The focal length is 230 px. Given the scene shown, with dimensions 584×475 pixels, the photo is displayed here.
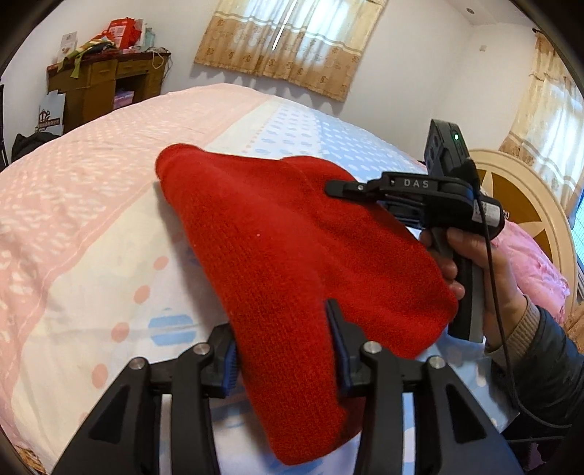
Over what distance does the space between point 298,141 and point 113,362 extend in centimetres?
53.4

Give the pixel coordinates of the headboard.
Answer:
(526,205)

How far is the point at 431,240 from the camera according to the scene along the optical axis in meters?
0.15

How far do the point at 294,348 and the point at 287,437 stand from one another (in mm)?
43

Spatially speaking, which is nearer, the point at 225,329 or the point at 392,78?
the point at 225,329

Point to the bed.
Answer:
(91, 234)

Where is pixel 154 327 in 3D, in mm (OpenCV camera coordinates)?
(-79, 48, 110)

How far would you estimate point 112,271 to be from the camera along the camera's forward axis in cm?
12.1

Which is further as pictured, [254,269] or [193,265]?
[193,265]

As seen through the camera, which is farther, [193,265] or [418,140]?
[418,140]

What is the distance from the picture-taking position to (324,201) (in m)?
0.17

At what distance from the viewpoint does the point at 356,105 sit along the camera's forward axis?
6.032 feet

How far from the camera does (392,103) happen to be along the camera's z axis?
5.768 feet

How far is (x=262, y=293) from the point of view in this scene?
0.09m

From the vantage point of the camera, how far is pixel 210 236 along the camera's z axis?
4.43 inches

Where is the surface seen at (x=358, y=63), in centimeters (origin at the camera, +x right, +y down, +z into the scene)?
(70.3, -178.1, 152.0)

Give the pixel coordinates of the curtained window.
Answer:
(288, 40)

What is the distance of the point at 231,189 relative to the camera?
13.1 cm

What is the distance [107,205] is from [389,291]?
0.824 feet

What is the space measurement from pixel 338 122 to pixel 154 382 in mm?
1286

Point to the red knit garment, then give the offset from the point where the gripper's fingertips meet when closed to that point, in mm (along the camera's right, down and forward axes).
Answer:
[292, 263], offset (3, -27, -28)
